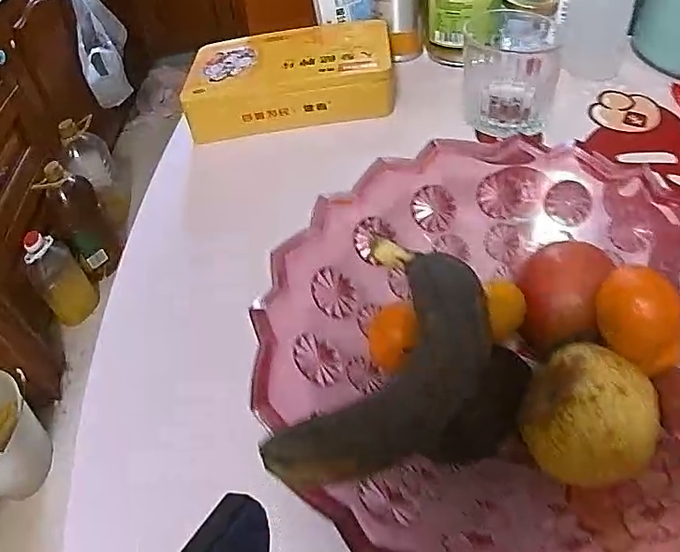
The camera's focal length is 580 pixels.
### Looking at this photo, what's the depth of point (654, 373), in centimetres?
25.3 cm

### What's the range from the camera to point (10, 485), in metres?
1.051 m

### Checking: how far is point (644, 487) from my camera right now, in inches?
9.1 in

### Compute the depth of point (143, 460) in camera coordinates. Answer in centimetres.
32.0 cm

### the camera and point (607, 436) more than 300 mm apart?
no

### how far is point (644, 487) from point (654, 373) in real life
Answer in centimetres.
5.9 cm

